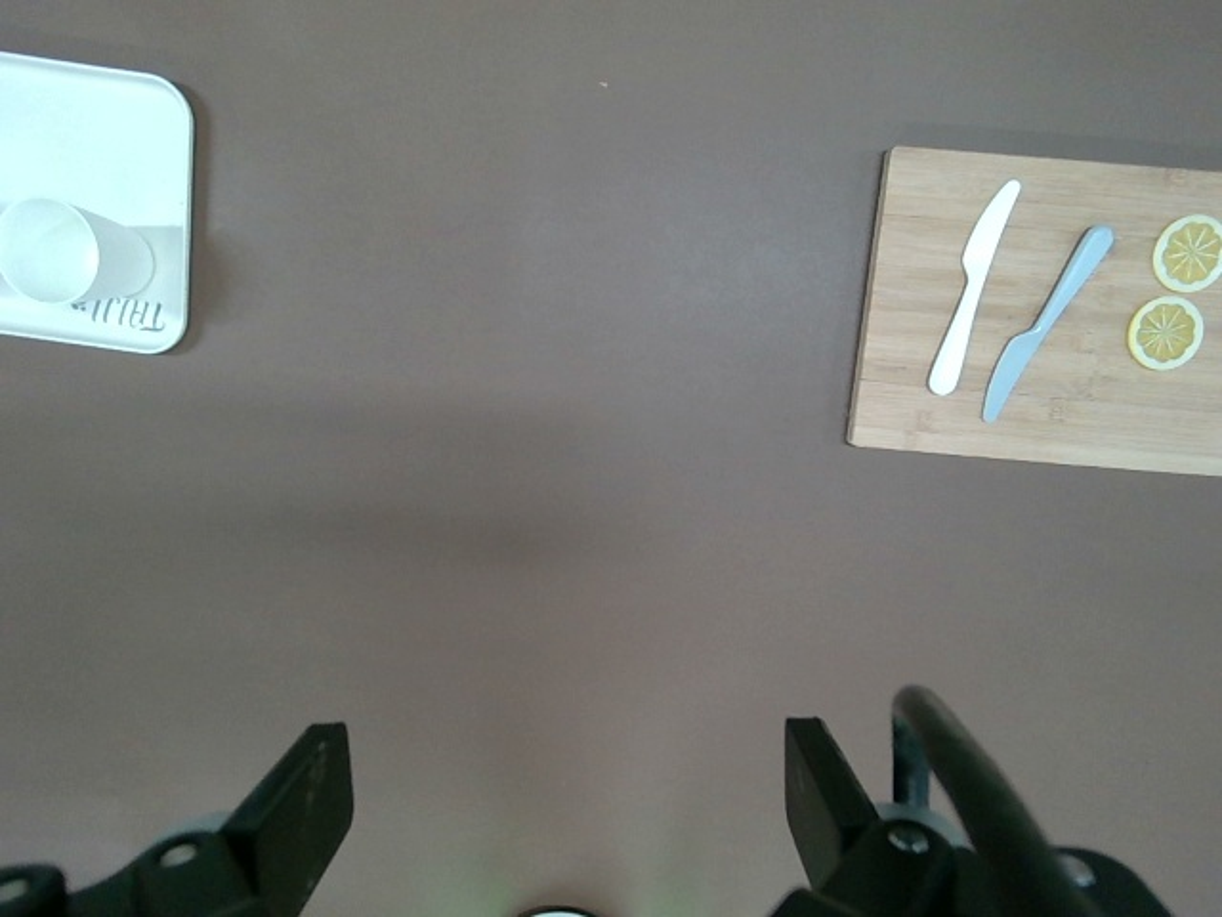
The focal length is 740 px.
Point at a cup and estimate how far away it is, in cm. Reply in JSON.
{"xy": [65, 253], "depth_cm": 57.2}
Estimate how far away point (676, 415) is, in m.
0.625
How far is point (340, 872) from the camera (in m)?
0.708
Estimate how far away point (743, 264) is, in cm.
60.2
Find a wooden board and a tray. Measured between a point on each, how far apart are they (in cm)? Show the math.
Wooden board: pixel (1083, 405), depth ≈ 60.7 cm
Tray: pixel (96, 138), depth ≈ 59.1 cm
Gap in the image plane ≈ 83.5 cm
Depth gap = 60.7 - 59.1 = 1.6 cm
Total distance = √(gap in the image plane² + depth gap²) = √(83.5² + 1.6²) = 83.5 cm
